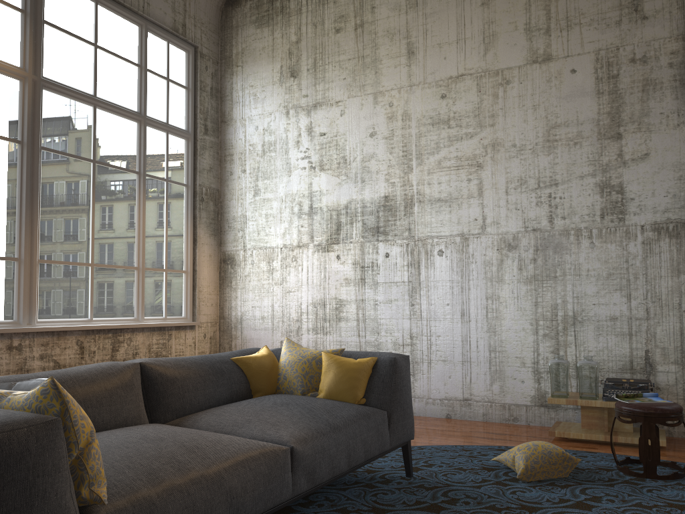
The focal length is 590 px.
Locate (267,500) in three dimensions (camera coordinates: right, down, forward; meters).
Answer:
(-0.32, 0.95, 2.51)

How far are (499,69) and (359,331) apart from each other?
3.08m

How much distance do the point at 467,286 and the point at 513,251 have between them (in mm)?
567

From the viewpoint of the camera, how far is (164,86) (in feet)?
22.5

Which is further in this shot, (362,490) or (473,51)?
(473,51)

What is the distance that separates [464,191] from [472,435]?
2424 mm

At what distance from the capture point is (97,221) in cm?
595

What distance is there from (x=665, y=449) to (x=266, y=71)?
230 inches

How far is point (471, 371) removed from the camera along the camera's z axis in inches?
234

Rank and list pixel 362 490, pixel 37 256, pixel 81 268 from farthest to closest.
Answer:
1. pixel 81 268
2. pixel 37 256
3. pixel 362 490

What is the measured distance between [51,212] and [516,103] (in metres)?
4.57

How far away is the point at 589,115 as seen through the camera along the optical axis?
5546 mm

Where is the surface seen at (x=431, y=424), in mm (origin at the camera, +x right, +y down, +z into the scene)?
(862, 1433, 5726)

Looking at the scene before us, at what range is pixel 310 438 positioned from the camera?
2.90m

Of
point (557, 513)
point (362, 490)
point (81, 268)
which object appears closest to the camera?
point (557, 513)

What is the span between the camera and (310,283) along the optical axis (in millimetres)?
6864

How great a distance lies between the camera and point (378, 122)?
6.55m

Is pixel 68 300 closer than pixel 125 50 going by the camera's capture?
Yes

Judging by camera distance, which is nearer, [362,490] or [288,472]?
[288,472]

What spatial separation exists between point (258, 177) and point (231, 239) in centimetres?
85

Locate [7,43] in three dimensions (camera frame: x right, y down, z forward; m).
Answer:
(-2.92, -2.03, 5.16)

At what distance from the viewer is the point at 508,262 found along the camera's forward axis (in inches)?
229

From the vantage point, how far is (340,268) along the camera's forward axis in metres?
6.69
